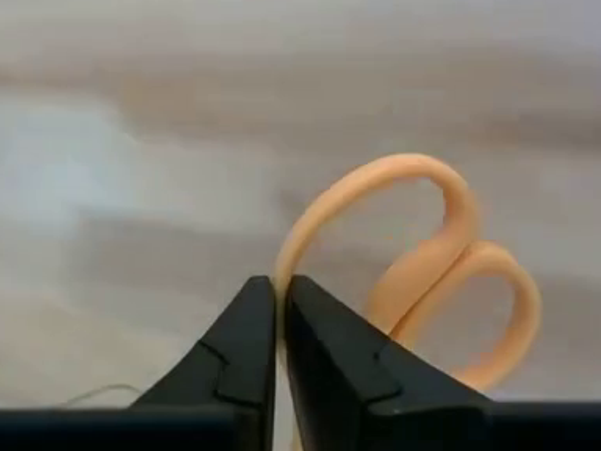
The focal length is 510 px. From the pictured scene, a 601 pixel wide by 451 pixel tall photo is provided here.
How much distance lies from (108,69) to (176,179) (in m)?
0.050

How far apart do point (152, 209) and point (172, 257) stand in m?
0.021

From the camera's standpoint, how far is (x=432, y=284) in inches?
5.05

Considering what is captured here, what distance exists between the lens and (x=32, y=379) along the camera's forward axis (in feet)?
0.758

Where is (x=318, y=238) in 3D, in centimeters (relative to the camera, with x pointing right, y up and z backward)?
(0.6, -0.5, -17.9)

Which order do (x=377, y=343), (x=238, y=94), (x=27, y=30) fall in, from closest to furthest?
(x=377, y=343)
(x=238, y=94)
(x=27, y=30)

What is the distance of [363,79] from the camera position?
16.4cm

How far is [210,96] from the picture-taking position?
18.0cm

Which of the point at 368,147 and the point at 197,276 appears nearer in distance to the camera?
the point at 368,147

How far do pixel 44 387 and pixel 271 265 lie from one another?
13.4cm

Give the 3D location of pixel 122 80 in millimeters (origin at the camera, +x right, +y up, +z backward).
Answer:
(-68, 56, -188)

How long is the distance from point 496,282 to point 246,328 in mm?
105

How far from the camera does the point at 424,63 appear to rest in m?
0.158

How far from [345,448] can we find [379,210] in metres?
0.112

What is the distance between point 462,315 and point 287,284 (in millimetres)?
84

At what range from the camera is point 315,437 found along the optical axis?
3.27 inches

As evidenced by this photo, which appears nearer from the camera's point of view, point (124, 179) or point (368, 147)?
point (368, 147)

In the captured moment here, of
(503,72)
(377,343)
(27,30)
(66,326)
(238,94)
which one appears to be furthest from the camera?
(66,326)

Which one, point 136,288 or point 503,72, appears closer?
point 503,72

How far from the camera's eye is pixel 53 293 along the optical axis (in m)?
0.217

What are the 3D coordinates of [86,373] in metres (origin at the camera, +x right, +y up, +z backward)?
(-0.096, -0.067, -0.220)

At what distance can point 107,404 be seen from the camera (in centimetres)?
22.0

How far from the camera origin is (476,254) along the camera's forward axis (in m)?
0.134
